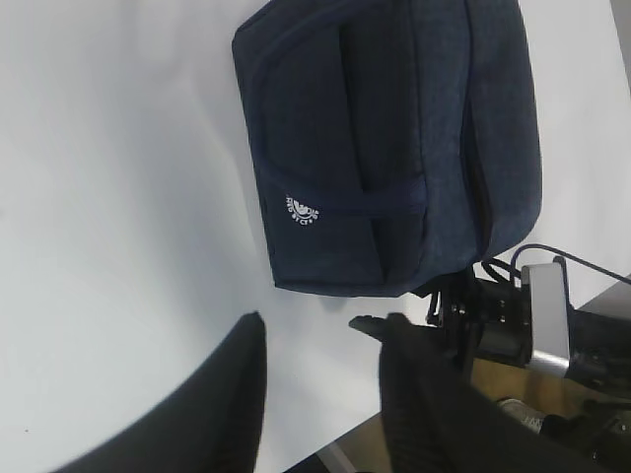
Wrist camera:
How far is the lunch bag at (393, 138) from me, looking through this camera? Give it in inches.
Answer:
Roughly 11.4 inches from the viewpoint.
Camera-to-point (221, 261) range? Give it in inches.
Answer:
Roughly 15.6 inches.
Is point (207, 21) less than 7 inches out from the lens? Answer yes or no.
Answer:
no
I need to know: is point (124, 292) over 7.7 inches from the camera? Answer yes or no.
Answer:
yes
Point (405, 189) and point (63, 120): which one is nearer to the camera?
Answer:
The nearer one is point (405, 189).
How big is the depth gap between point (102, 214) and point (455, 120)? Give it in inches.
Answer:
Something like 1.9 inches.
